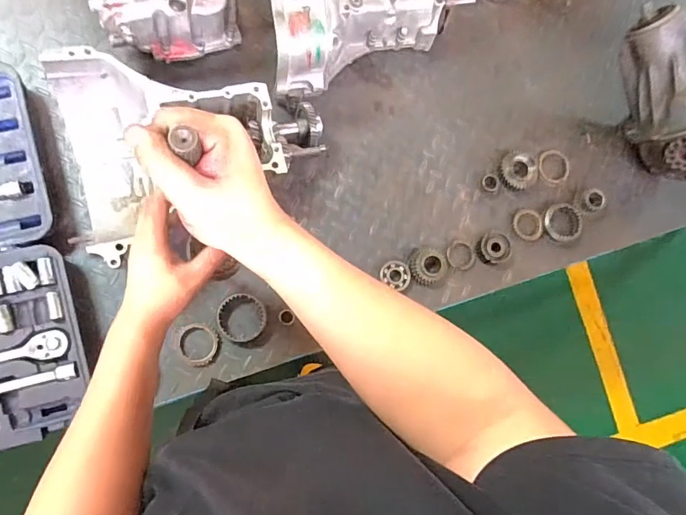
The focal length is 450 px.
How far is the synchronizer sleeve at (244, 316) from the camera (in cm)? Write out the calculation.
Endpoints: (241, 293), (241, 346)
Physical span ≈ 8.6 cm
Span in pixels = 346 - 293 = 53 px
Distance = focal length · physical span / span in pixels = 450 · 8.6 / 53 = 73.0 cm
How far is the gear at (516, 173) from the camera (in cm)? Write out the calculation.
Endpoints: (518, 152), (518, 191)
Physical span ≈ 6.9 cm
Span in pixels = 191 - 152 = 39 px
Distance = focal length · physical span / span in pixels = 450 · 6.9 / 39 = 79.6 cm
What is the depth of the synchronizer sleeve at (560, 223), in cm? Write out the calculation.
Endpoints: (562, 203), (562, 243)
Physical span ≈ 7.2 cm
Span in pixels = 243 - 203 = 40 px
Distance = focal length · physical span / span in pixels = 450 · 7.2 / 40 = 81.0 cm
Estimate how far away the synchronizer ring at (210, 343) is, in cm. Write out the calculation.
Endpoints: (198, 323), (198, 367)
Physical span ≈ 7.0 cm
Span in pixels = 367 - 323 = 44 px
Distance = focal length · physical span / span in pixels = 450 · 7.0 / 44 = 71.6 cm
